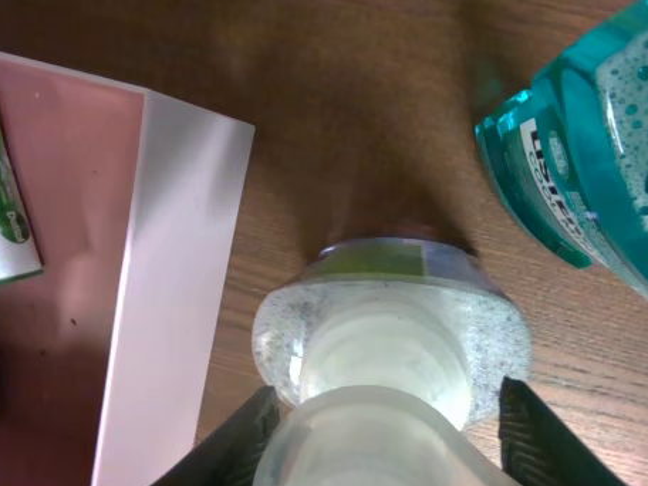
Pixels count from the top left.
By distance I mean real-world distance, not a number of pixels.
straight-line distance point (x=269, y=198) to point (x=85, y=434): 17.2 cm
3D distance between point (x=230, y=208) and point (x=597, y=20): 18.9 cm
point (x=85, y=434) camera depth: 27.2 cm
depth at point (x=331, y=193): 22.8 cm
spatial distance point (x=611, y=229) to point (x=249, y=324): 18.9 cm
